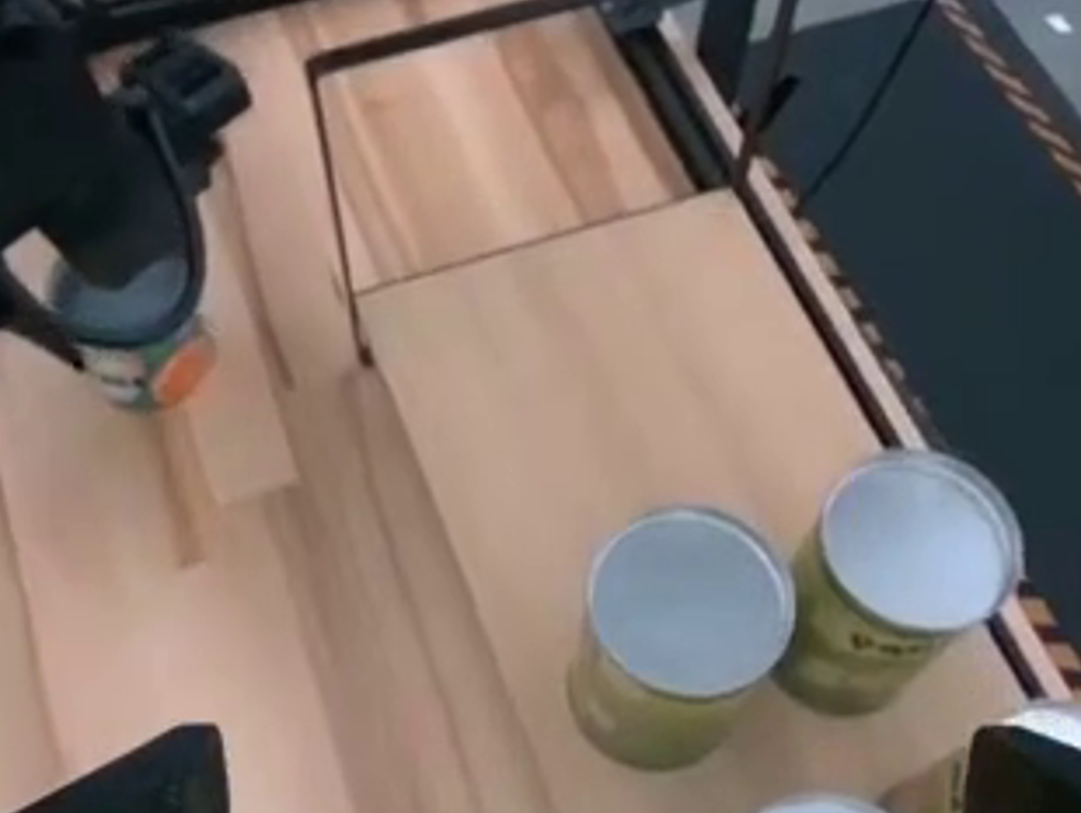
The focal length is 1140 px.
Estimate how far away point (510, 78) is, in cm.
65.3
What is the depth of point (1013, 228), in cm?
169.3
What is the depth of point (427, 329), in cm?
52.7
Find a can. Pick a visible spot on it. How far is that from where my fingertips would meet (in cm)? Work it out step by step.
Where the fingertips would meet: pixel (620, 771), depth ≈ 10.9 cm
Can: pixel (908, 563), depth ≈ 38.1 cm
Ahead = object depth − fingertip depth = 38.1 − 10.9 = 27.2 cm
Right of the fingertips ≈ 12.3 cm
Down from the fingertips ≈ -2.3 cm
Distance = √(ahead² + right² + down²) = √(27.2² + 12.3² + (-2.3)²) = 29.9 cm
